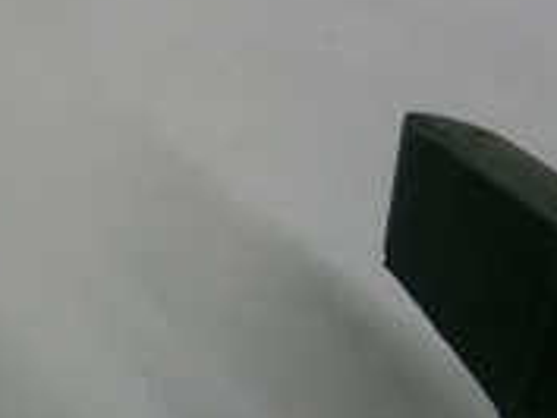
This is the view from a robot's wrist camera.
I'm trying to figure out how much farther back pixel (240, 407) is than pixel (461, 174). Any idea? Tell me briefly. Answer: By about 1.2 inches.
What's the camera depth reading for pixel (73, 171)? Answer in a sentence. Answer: It's about 6.0 inches away.
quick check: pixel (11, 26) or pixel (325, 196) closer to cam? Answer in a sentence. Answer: Pixel (325, 196) is closer to the camera.
